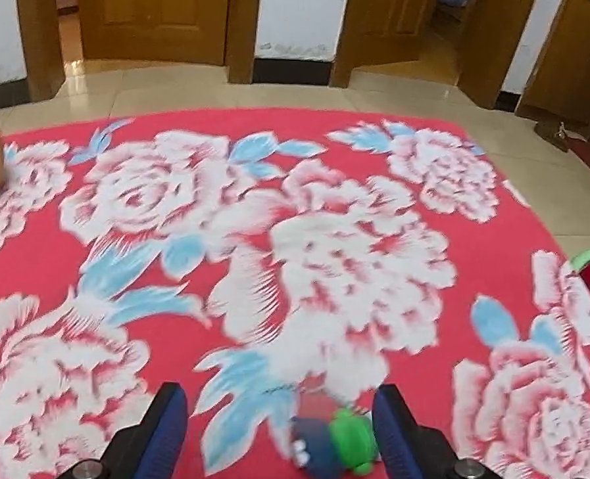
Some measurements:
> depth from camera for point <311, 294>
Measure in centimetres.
Around 21.1 centimetres.
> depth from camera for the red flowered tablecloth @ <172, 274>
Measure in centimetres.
Around 20.8 centimetres.
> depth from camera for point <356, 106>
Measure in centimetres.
Around 165.4 centimetres.
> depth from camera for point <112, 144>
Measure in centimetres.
Around 29.1 centimetres.
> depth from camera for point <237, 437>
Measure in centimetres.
Around 15.1 centimetres.
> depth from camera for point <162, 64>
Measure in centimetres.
Around 175.6 centimetres.
